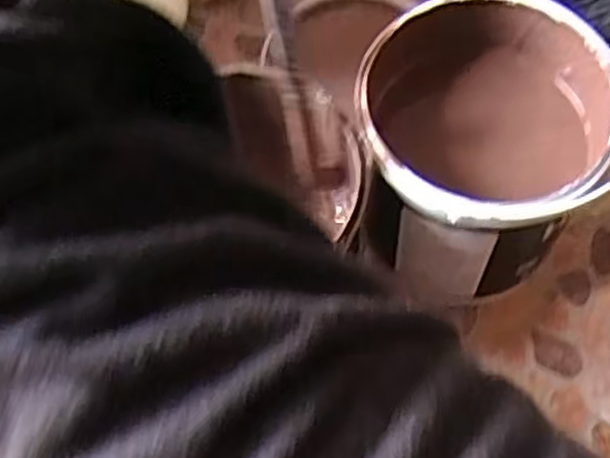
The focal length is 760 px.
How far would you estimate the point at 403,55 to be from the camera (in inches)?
23.29

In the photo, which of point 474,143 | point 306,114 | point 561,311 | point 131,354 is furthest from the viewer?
point 561,311

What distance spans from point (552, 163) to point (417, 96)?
0.121 m

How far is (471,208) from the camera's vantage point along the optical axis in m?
0.490

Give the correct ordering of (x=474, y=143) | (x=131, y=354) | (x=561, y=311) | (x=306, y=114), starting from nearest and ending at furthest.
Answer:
(x=131, y=354) < (x=306, y=114) < (x=474, y=143) < (x=561, y=311)

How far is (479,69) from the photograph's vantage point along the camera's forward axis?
0.603 meters

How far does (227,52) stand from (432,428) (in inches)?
29.32

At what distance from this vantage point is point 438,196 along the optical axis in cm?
49.8

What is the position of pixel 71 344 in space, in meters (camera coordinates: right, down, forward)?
(-0.032, 0.016, 0.105)

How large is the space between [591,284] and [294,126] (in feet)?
1.024

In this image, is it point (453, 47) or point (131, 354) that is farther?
point (453, 47)

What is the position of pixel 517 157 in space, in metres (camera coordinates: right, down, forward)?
(0.165, -0.055, 0.588)

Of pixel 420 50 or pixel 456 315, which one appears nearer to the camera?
pixel 420 50

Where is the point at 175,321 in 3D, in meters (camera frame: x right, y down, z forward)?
(-0.018, 0.013, 0.107)

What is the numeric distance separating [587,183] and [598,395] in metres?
0.216

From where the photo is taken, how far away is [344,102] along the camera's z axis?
2.572 ft

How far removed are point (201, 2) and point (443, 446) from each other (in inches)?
31.47

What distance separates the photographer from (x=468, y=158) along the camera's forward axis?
22.89 inches

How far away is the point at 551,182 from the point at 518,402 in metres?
0.507

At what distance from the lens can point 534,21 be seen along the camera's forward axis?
0.569 m

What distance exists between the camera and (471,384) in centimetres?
12.5

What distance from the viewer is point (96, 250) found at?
0.107 m

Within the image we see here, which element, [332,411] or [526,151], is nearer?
[332,411]
